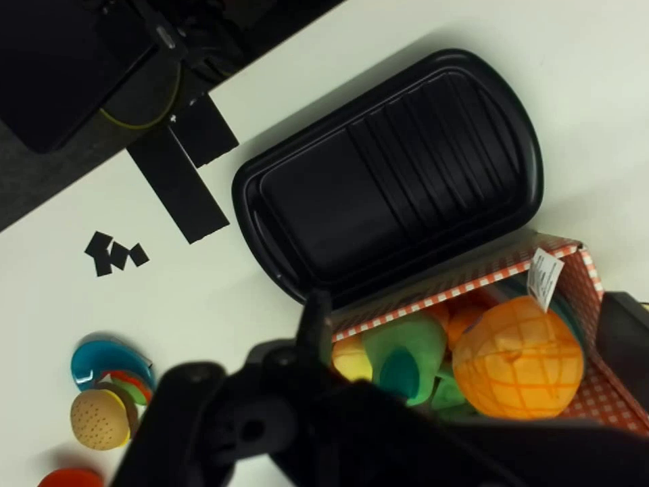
Along the camera's viewing axis, the surface at 345,225 is 45.7 centimetres out.
Along the camera's viewing axis, the surface at 456,320 is 41.5 centimetres out.
Along the camera's viewing axis, the surface at 322,228 is 46.3 centimetres out.
Along the camera's viewing axis, the surface at 89,429 is 51.7 centimetres out.
Along the camera's viewing axis, the surface at 541,311 is 33.4 centimetres out.
Along the camera's viewing axis, the surface at 601,83 is 37.0 centimetres out.
